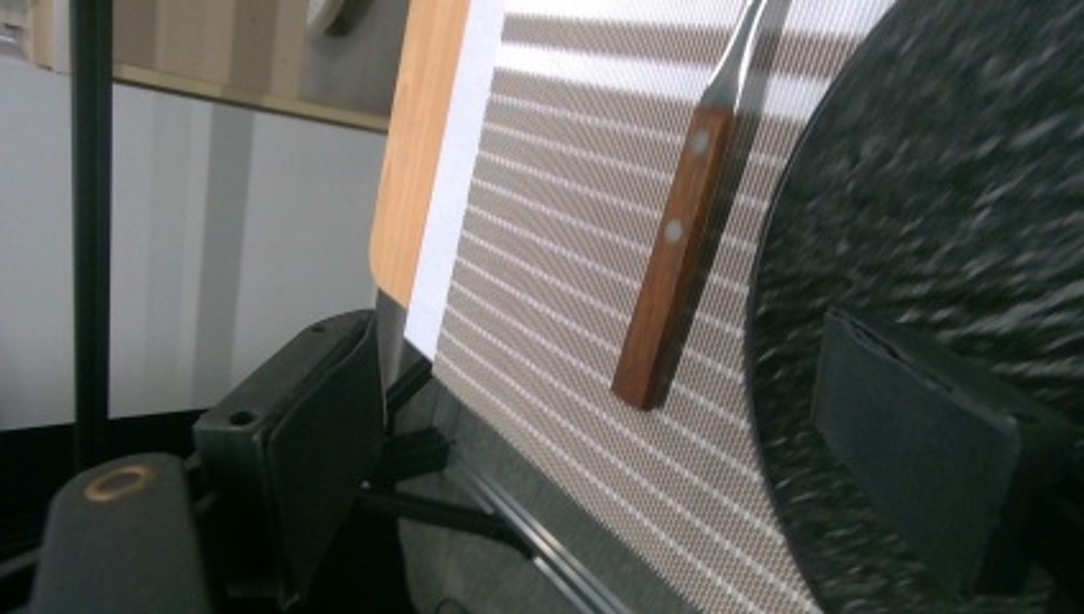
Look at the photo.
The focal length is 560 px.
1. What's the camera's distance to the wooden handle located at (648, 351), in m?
Around 0.183 meters.
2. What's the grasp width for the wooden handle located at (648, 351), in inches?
Around 0.6 inches.
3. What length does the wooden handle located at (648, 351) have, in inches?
Around 3.8 inches.
